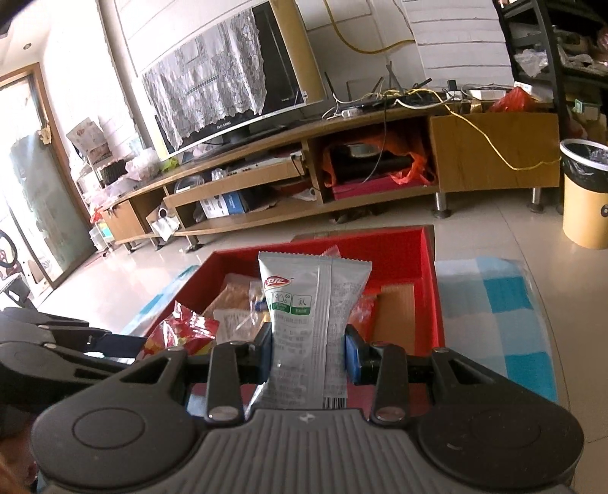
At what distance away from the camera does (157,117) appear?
111.3 cm

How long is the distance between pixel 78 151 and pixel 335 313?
2197 millimetres

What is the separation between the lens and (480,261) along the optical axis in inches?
12.11

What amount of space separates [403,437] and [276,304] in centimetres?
9.8

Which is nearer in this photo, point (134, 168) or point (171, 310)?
point (171, 310)

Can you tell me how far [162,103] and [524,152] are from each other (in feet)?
4.807

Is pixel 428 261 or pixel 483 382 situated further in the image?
pixel 428 261

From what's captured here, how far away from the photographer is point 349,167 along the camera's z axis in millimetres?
892

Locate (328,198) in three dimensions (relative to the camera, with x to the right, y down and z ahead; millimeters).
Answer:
(74, -229, 965)

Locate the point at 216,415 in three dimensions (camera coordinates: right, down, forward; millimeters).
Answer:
(-21, 34, 55)

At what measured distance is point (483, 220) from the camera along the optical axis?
2.650 ft

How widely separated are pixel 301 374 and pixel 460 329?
196 mm

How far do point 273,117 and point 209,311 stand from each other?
3.655 feet

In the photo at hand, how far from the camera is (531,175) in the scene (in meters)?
0.616

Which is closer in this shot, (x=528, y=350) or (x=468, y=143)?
(x=528, y=350)

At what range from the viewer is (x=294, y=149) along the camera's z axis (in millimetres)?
883

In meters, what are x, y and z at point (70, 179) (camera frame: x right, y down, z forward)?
(-2.282, -0.822, 1.930)

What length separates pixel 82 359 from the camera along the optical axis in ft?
0.345

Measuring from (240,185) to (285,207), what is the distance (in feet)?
0.623

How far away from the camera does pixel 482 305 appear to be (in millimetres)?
253

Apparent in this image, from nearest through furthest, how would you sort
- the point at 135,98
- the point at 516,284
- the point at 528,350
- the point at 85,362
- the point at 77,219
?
the point at 85,362, the point at 528,350, the point at 516,284, the point at 135,98, the point at 77,219

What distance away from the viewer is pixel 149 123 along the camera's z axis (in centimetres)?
116.9

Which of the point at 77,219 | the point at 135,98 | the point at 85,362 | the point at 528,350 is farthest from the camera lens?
the point at 77,219
